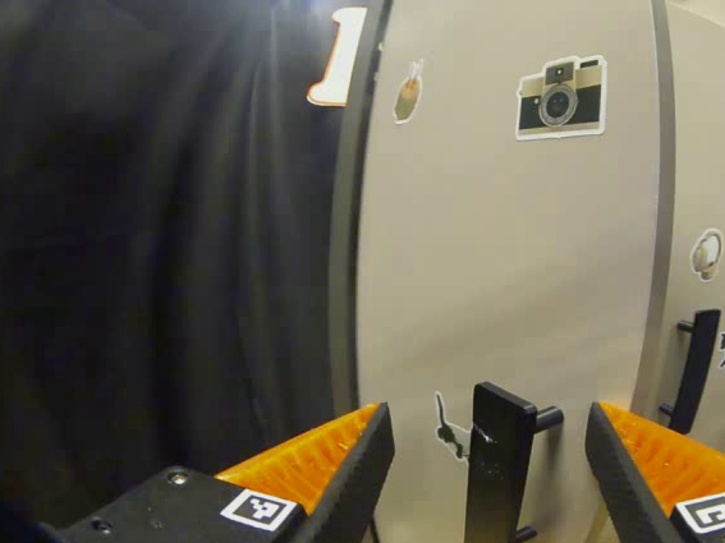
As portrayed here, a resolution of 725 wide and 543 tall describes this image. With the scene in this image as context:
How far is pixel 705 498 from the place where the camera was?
0.174 ft

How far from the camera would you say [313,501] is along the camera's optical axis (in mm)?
88

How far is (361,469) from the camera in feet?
0.360

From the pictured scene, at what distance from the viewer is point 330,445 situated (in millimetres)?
118

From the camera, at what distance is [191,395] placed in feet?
2.400

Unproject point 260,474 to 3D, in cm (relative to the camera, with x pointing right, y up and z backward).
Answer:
(-3.3, -6.3, -9.9)

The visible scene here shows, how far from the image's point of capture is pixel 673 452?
0.080 metres

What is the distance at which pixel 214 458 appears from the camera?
2.482ft

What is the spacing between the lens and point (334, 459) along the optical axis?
0.110 m

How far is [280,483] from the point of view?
9.6cm
